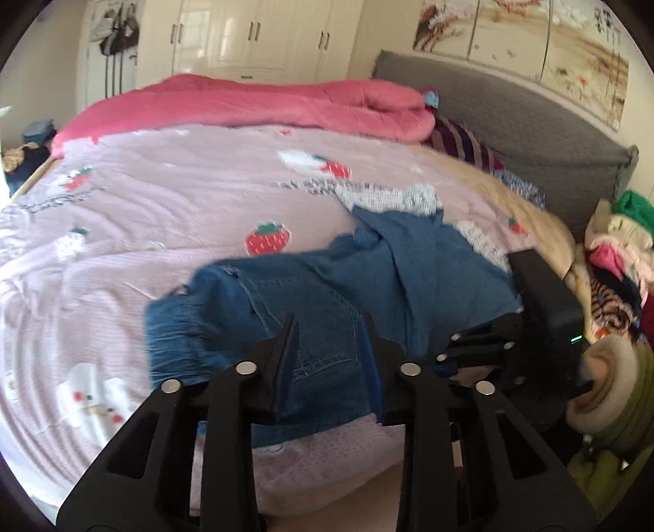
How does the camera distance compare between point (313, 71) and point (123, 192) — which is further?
point (313, 71)

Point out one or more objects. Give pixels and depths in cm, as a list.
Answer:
- pink strawberry-print bed cover [164,213]: 30.1 cm
- grey headboard [511,123]: 97.0 cm
- rolled pink quilt [266,107]: 64.4 cm

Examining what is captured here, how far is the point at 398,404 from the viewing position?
6.5 centimetres

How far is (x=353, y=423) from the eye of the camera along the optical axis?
170mm

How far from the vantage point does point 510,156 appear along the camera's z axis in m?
1.021

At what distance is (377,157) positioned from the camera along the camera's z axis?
0.624 m

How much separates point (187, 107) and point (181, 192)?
447 mm

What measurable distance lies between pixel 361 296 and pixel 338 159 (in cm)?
41.6

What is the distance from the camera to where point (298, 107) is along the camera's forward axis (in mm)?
687

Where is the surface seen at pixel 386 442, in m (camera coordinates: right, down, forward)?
(0.051, 0.154, 0.169)

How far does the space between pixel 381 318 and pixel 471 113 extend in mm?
1606

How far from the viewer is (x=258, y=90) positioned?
108.9cm

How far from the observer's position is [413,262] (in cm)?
28.9

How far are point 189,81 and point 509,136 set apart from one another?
1846 mm

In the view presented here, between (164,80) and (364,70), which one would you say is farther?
(364,70)

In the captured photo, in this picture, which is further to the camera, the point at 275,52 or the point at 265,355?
the point at 275,52

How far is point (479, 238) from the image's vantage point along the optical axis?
0.386 meters

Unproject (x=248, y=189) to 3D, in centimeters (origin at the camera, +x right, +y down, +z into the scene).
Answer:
(-12.5, -11.5, 38.1)
